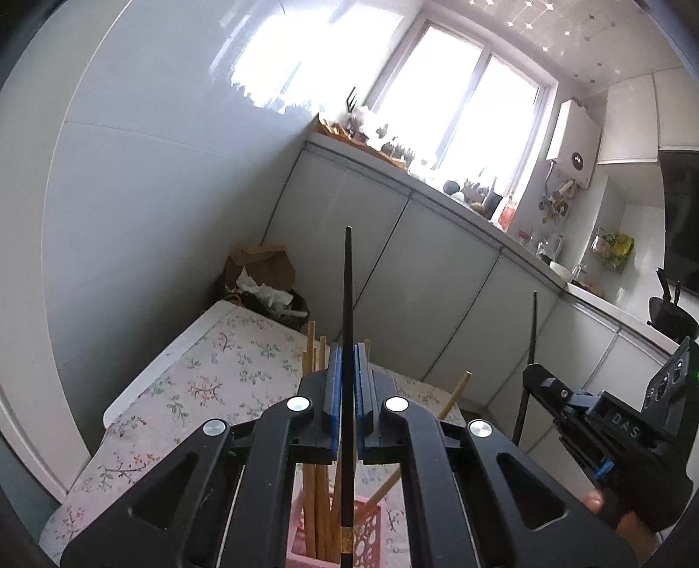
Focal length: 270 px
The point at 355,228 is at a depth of 91 centimetres.
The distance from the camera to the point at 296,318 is 70 centimetres.
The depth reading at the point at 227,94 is 33 centimetres.
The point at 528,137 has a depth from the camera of 132 centimetres.
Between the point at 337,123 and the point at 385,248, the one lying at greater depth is the point at 337,123.
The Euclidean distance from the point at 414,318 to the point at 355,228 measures 40 centimetres.
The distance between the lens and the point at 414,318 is 99 centimetres.
